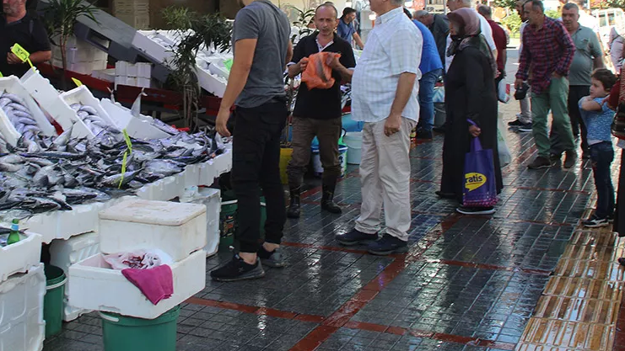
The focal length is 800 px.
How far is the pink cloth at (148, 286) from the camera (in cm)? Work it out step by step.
Endpoints: (121, 273), (172, 273)
True size: about 23.9 cm
Size in pixels = 172 - 121 = 51 px
Distance from the camera = focal length * true size / size in pixels = 800 * 23.9 / 51 = 374.9 cm
